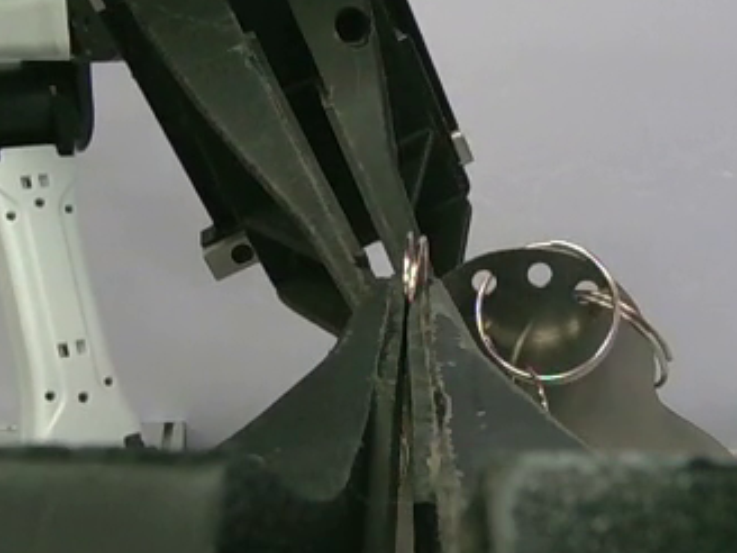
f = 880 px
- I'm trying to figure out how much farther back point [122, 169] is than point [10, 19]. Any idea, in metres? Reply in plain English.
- With point [10, 19] set to zero depth, point [122, 169] sits at 0.334 m.
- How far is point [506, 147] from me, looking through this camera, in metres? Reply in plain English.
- Measured from the camera, point [506, 147] is 0.833 m away.
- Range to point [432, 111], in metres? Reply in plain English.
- The camera is separated from point [432, 111] by 0.229 m.
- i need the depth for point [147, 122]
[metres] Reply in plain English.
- The distance from the camera to point [147, 122] comes out to 0.776 m.
